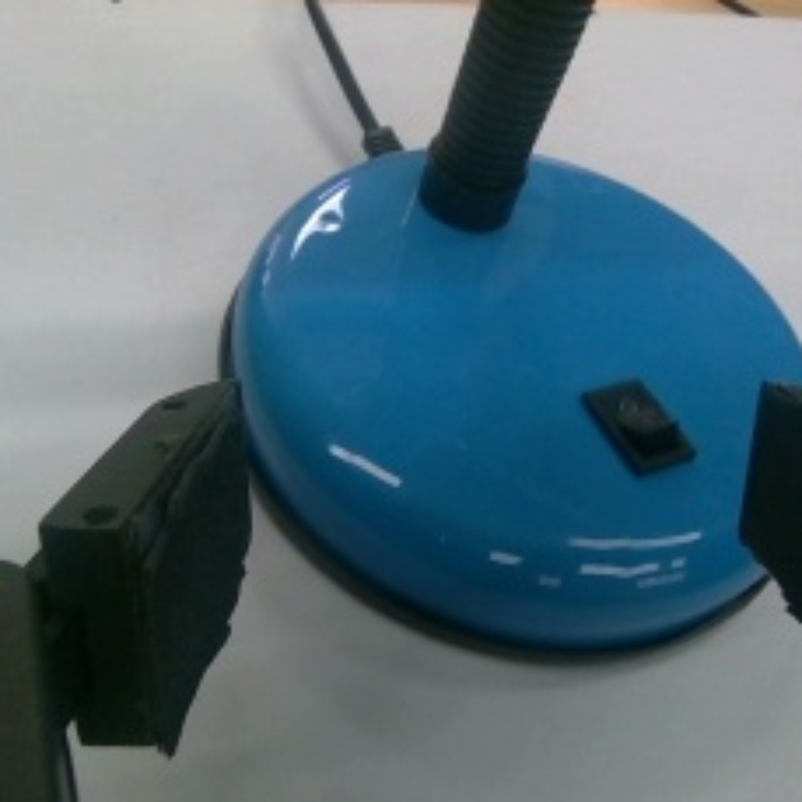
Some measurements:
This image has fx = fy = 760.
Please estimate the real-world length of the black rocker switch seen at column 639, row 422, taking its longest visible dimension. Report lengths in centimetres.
2.0 centimeters or so.
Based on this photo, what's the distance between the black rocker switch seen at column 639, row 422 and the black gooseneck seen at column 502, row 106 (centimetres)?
Somewhere around 7.3 centimeters.
